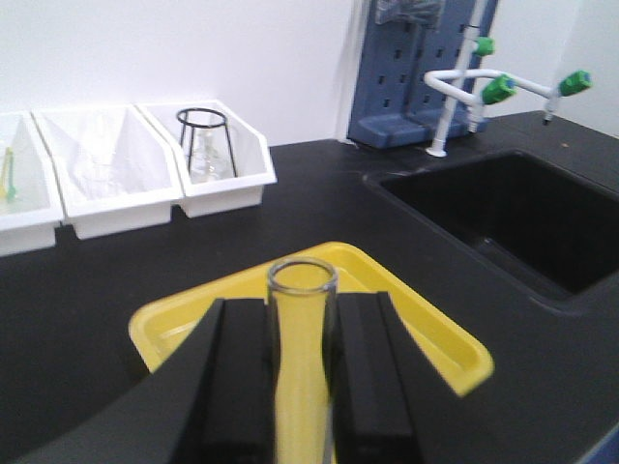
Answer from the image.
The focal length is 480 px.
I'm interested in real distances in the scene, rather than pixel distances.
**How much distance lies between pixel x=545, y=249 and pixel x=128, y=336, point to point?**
approx. 103.6 cm

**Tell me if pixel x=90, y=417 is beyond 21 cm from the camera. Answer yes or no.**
yes

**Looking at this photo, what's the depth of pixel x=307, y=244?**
approx. 74.4 cm

